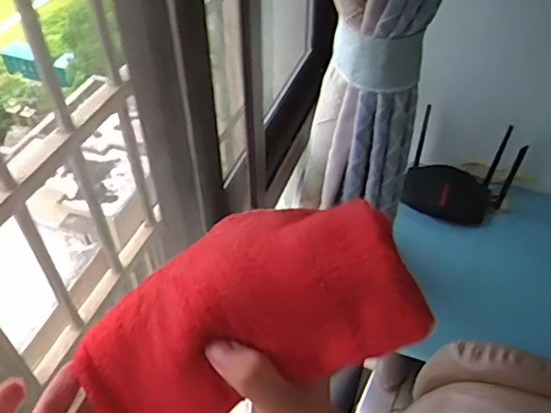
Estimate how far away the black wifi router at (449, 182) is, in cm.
115.1
